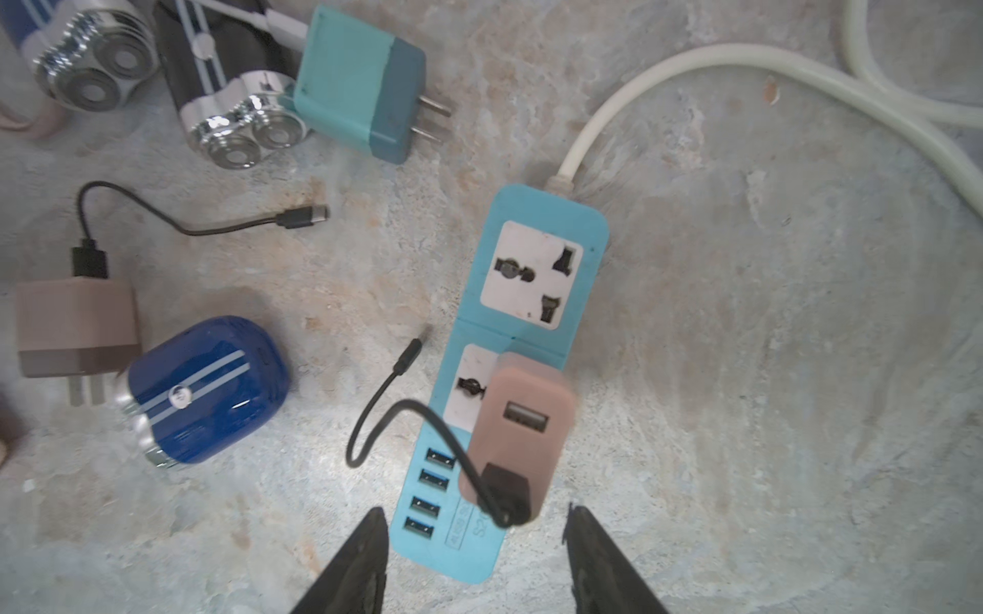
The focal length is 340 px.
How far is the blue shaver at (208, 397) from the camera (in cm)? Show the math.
True span ≈ 5.5 cm
Edges: (174, 337), (233, 442)
Span in the image = √((233 − 174)² + (442 − 337)²) = 120 px
Distance = focal length × true span ÷ span in the image = 340 × 5.5 ÷ 120 = 15.6 cm
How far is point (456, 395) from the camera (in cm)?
14.9
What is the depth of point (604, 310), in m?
0.17
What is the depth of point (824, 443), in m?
0.16
